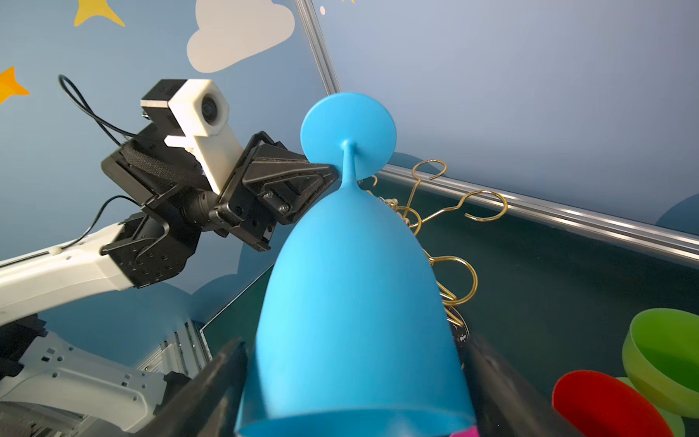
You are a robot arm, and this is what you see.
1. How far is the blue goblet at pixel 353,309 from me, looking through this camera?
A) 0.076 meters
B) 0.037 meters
A
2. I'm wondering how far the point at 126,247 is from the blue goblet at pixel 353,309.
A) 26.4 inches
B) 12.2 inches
B
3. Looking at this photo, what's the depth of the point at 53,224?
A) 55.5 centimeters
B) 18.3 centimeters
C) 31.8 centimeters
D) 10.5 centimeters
A
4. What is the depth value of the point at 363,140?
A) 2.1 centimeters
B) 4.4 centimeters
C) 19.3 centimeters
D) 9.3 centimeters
C
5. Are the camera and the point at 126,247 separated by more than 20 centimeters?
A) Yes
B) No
A
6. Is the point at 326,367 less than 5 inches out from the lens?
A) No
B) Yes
B
